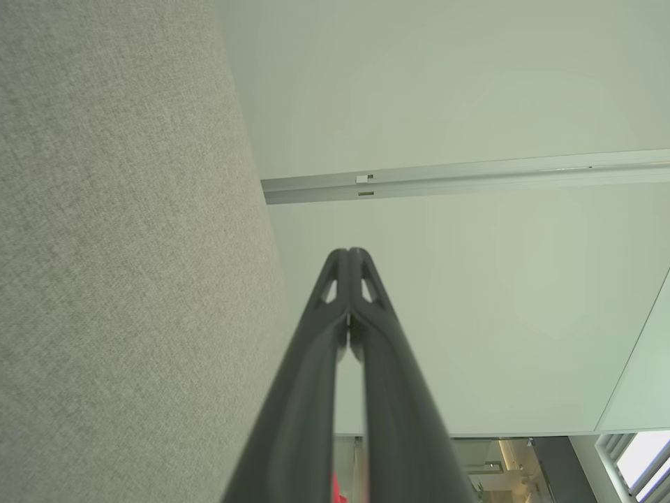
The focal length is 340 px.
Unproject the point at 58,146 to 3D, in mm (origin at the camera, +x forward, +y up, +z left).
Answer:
(147, 47, 122)

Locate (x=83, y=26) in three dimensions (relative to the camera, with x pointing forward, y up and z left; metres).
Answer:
(0.160, 0.111, 0.124)

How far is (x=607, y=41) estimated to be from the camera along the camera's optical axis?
478 millimetres

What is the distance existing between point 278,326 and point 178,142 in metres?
0.259

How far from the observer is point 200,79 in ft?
0.887

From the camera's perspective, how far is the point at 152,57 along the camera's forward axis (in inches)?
8.31

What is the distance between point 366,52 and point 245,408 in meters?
0.521

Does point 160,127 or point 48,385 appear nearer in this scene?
point 48,385

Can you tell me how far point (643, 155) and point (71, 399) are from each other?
0.824 meters

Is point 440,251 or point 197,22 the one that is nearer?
point 197,22

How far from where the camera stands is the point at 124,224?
0.184m

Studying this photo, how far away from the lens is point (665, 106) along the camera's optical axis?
523 mm

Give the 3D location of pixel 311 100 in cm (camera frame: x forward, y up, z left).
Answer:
(58.8, 26.2, 4.0)

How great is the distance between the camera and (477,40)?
0.500m

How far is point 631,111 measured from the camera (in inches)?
20.95

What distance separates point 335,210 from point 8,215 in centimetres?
61.8

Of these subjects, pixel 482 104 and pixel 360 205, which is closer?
pixel 482 104

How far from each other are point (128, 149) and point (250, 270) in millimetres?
182

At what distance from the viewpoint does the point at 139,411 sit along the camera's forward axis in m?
0.191

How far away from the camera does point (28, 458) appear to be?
0.432 feet

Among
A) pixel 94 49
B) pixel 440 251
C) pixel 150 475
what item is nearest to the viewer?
pixel 94 49

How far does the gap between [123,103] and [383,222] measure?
586 mm

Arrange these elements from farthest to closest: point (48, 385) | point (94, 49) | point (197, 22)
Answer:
point (197, 22)
point (94, 49)
point (48, 385)
